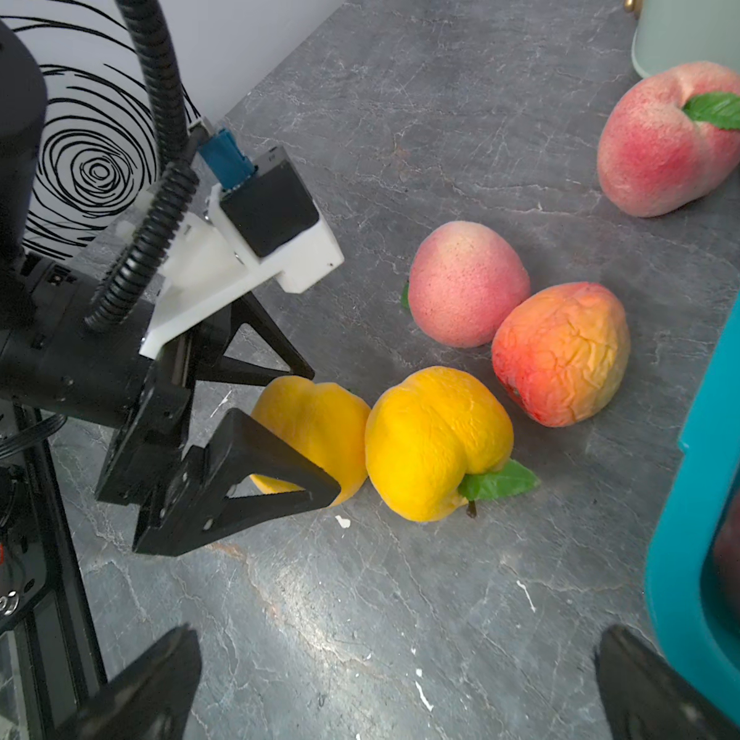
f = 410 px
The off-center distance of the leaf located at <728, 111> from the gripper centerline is 17.3 cm to the right.
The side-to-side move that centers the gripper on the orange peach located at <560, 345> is 7.7 cm to the right.
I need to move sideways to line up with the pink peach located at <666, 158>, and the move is 14.7 cm to the right.
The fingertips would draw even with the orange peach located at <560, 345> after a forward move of 12.2 cm.
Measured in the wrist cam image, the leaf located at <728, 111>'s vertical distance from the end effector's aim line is 10.4 cm up.
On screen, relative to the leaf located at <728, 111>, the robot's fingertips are lower.
